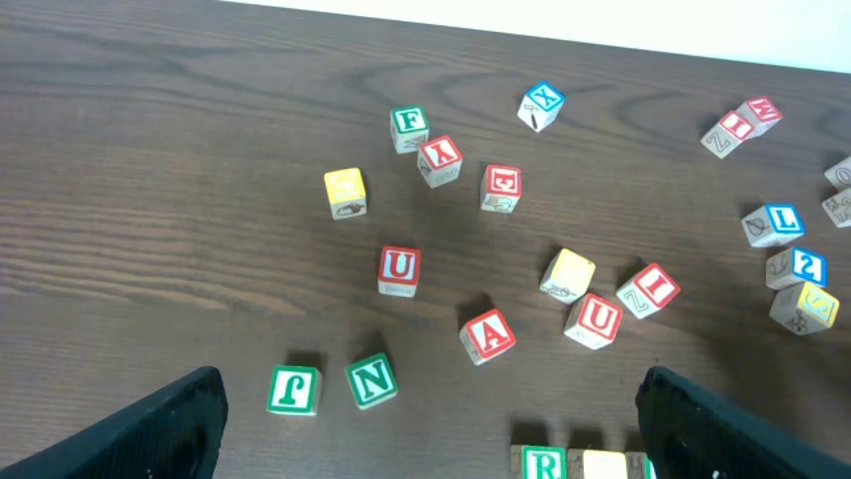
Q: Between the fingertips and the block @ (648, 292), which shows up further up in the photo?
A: the block @ (648, 292)
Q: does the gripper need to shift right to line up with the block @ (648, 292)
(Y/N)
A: Y
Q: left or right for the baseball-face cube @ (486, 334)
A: right
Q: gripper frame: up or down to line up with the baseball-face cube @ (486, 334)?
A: down
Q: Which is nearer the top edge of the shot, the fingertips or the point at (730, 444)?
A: the fingertips
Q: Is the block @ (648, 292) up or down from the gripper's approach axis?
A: down
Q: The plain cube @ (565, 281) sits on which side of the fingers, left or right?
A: right
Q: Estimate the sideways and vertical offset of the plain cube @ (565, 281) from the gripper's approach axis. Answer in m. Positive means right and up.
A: (0.109, -0.109)
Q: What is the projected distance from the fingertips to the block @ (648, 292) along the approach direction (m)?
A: 0.222
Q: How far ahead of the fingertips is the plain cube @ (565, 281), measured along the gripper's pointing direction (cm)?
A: 22.5
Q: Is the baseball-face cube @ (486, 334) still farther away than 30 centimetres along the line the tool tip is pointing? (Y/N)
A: N
